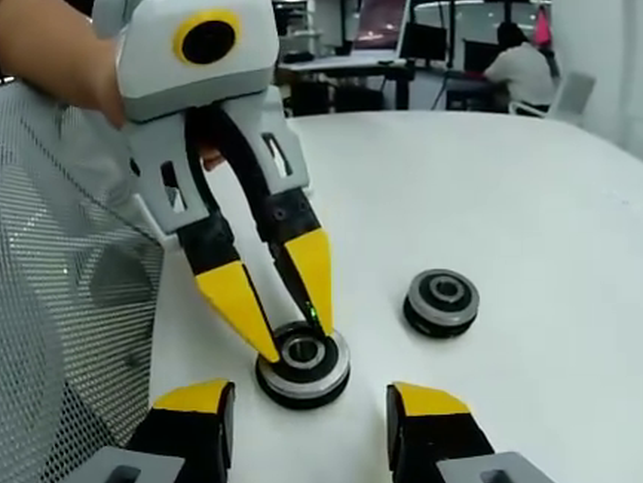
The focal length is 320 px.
I'd like to know which is nearer the camera: the point at (272, 161) or the point at (361, 479). point at (361, 479)
In the actual world, the point at (340, 42) is how far from the point at (541, 33), in mm? 3453
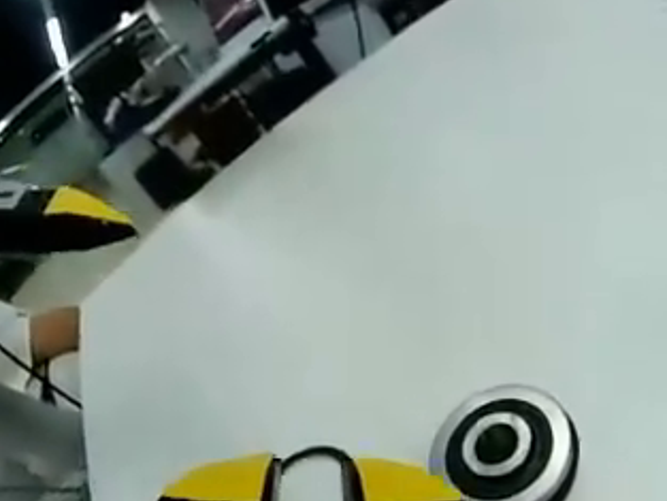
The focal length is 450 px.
I'd like to know which is nearer the camera: the point at (30, 160) or the point at (214, 1). point at (214, 1)
In the actual world, the point at (484, 322) is how far from the point at (22, 99), in mm? 5287
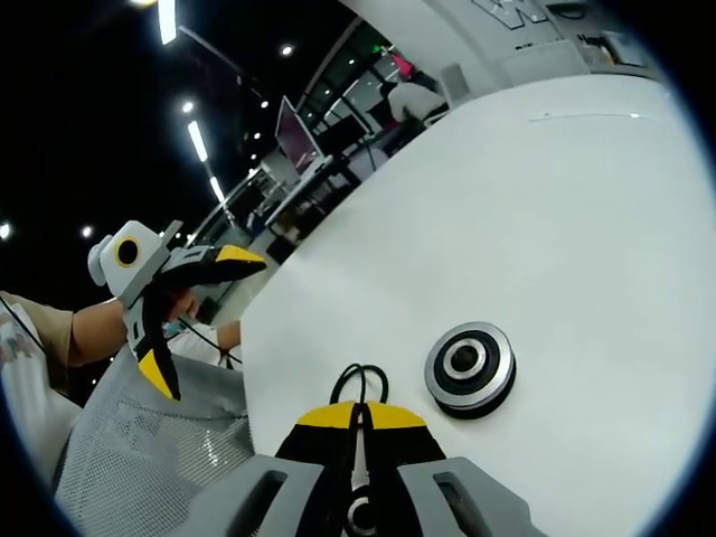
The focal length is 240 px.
I'd like to know which is nearer the camera: the point at (200, 229) or the point at (500, 198). point at (500, 198)
In the actual world, the point at (500, 198) is how far from the point at (262, 426), in mm? 304
